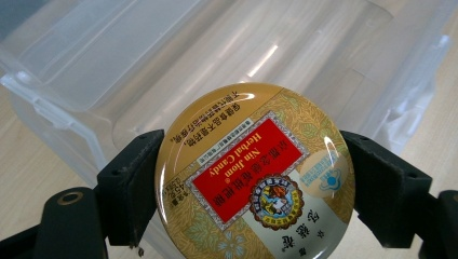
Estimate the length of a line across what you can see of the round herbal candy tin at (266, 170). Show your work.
Physical size ≈ 6.5 cm
Edge pixels: (157, 170), (352, 170)
Size in the image = 352 − 157 = 195 px
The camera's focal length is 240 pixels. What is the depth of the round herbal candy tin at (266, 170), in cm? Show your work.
Distance from the camera = focal length × physical size / size in the image = 240 × 6.5 / 195 = 8.0 cm
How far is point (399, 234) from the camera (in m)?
0.068
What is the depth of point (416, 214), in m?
0.066
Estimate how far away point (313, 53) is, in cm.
25.3
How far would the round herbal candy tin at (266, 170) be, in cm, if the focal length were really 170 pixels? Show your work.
Distance from the camera = focal length × physical size / size in the image = 170 × 6.5 / 195 = 5.7 cm
